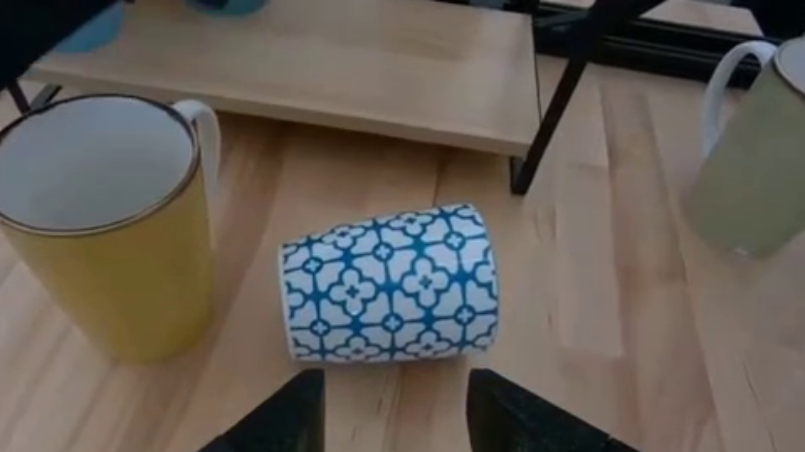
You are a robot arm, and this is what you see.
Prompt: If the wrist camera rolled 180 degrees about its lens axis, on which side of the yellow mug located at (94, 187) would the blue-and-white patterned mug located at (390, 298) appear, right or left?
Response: Left.

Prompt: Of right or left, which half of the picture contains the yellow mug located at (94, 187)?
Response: Left.

